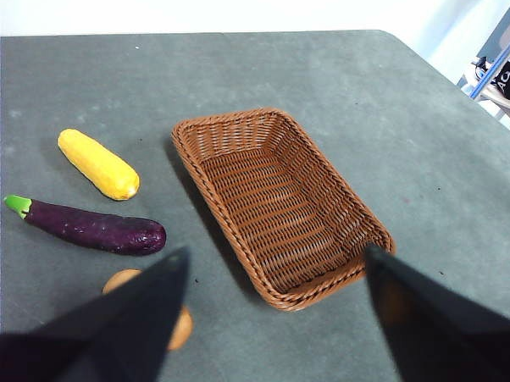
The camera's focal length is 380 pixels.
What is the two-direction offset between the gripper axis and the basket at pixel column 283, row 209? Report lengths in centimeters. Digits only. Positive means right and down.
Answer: 1, 16
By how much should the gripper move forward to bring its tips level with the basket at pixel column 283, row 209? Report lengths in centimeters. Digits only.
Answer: 38
